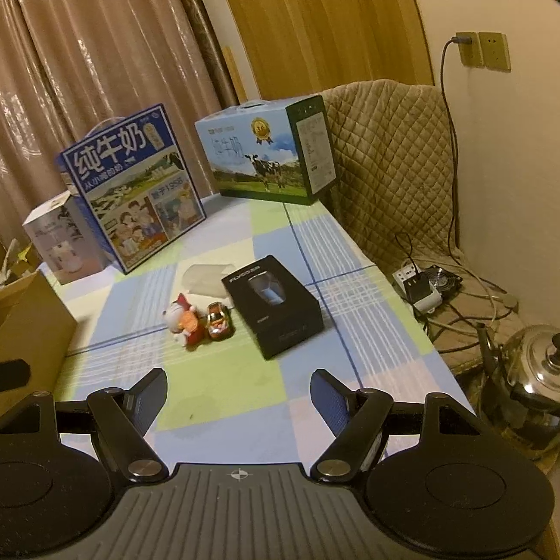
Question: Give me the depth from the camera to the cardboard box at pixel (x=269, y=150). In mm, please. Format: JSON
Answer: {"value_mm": 579}

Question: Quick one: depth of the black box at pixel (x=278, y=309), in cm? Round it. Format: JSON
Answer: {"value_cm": 35}

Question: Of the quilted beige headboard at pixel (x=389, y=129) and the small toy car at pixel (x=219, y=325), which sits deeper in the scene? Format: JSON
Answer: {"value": "quilted beige headboard"}

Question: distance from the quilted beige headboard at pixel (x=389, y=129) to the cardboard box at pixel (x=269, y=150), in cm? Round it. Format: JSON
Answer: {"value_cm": 36}

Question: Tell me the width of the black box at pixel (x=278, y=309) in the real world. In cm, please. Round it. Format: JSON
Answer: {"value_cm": 8}

